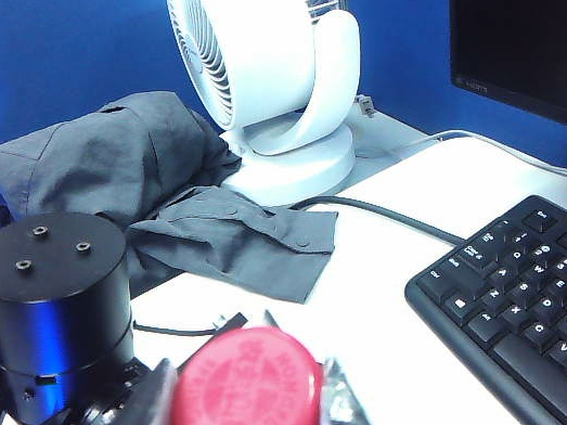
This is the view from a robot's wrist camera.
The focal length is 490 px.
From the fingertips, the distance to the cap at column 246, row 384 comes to 0.5 centimeters.
